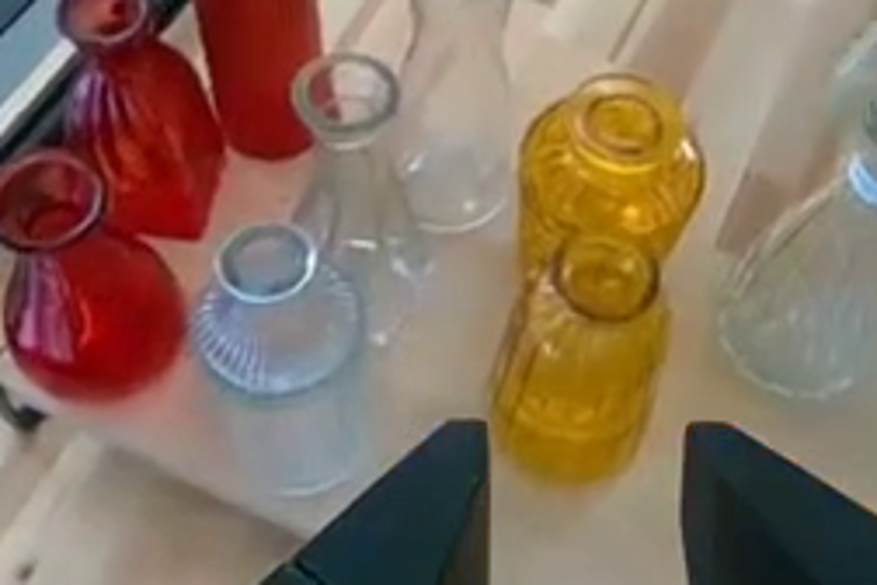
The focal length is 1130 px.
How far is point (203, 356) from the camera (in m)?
0.368
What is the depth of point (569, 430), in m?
0.417
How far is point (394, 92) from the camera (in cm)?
38.7
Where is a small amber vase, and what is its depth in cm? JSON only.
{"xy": [586, 325], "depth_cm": 37.2}
